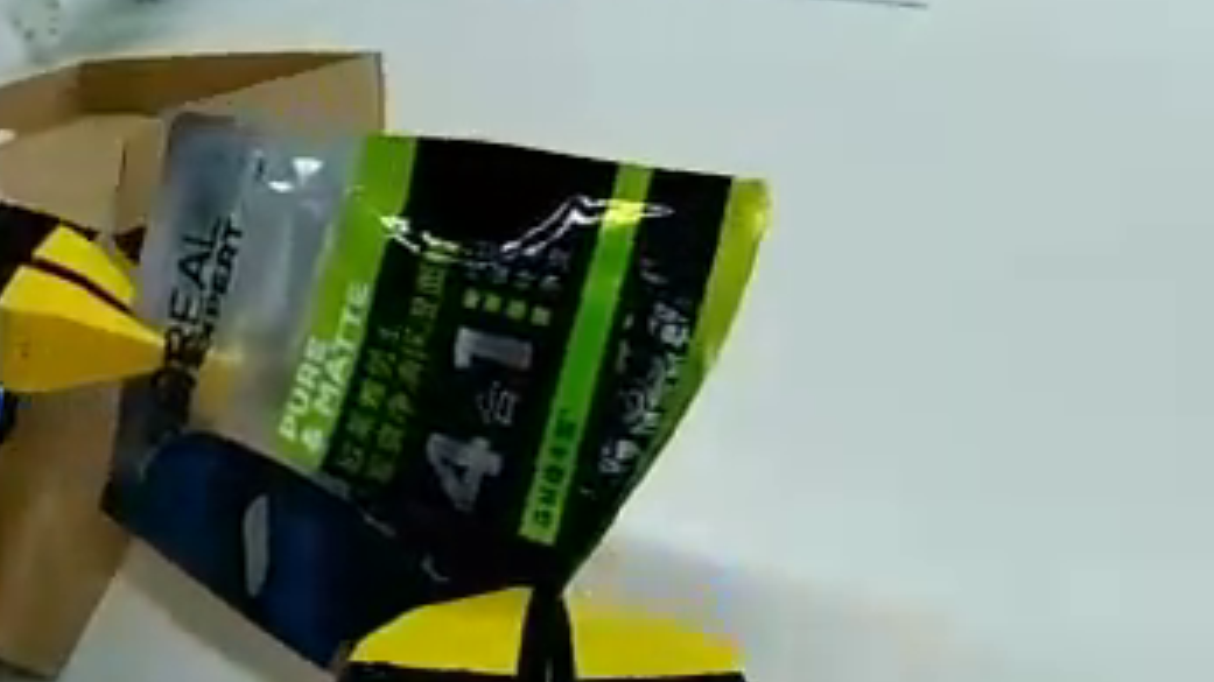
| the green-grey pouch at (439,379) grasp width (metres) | 0.083 |
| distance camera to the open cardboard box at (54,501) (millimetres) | 214 |
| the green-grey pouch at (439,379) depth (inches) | 5.6 |
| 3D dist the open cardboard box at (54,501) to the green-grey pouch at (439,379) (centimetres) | 18.4 |
